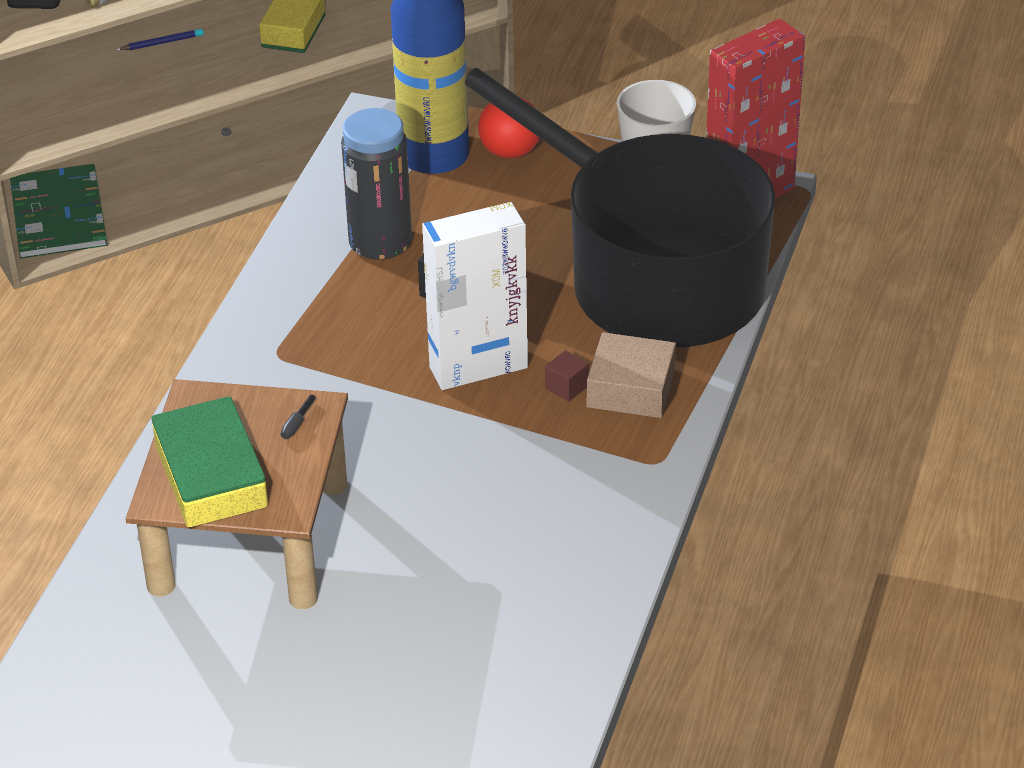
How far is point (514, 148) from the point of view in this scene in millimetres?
2749

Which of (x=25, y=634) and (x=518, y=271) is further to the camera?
(x=518, y=271)

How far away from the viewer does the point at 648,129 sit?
2.658 m

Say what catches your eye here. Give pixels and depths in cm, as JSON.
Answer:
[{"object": "sponge", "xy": [209, 461], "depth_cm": 224.1}]

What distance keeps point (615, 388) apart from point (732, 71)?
353 mm

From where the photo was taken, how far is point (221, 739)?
86.23 inches

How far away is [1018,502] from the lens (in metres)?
3.261

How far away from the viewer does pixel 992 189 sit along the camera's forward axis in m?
3.734

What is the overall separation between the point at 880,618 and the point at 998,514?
240 mm

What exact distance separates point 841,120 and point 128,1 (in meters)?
1.091

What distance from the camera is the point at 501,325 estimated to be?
8.144 feet

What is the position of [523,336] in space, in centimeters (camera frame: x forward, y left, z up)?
(250.2, -1.1, 4.6)

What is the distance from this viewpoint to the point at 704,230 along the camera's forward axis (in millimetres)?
2680

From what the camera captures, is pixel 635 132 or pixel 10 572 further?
pixel 10 572

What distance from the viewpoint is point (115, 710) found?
7.270 feet

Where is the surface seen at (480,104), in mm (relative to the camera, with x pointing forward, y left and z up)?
(3893, 47, 420)

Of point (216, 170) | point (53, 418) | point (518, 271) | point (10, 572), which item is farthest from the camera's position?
point (216, 170)

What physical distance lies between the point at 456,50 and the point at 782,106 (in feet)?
1.116
